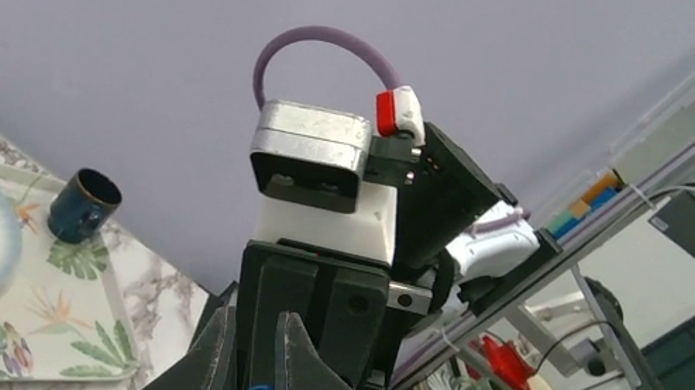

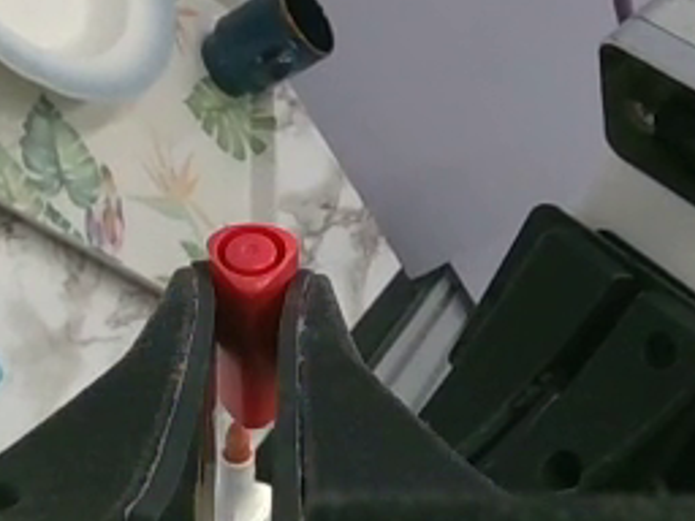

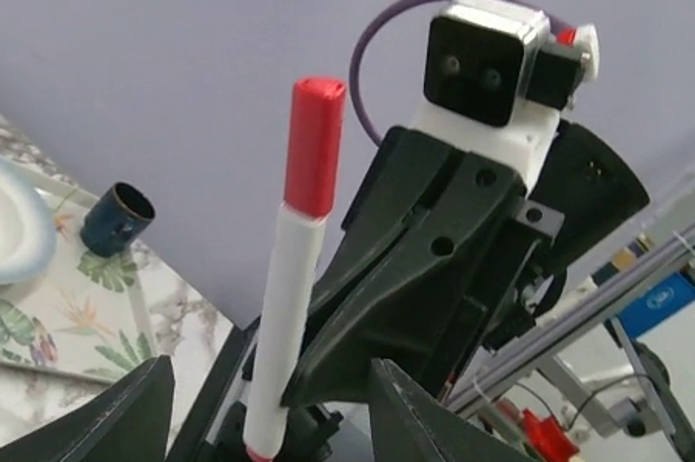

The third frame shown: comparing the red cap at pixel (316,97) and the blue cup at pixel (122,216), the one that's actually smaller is the red cap.
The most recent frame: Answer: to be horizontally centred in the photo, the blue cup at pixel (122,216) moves right.
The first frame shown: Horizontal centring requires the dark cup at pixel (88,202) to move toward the right.
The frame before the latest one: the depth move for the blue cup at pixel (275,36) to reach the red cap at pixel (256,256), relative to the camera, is closer
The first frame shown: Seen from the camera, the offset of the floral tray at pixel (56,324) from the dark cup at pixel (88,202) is 0.6 inches to the left, 5.4 inches down and 2.2 inches back.
